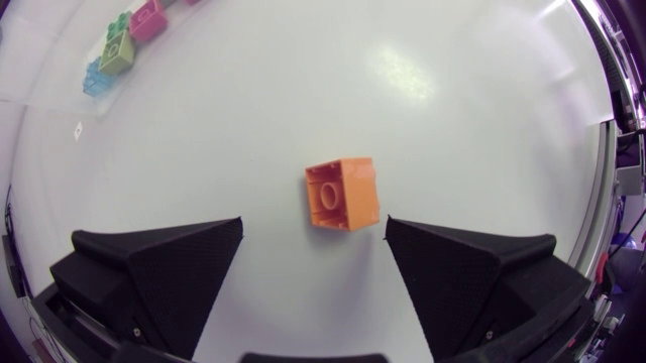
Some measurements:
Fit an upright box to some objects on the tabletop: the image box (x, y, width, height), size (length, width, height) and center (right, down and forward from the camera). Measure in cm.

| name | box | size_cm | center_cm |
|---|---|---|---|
| orange toy block | [305, 157, 75, 74] | [3.2, 3.1, 3.3] | [0.9, 0.6, 11.4] |

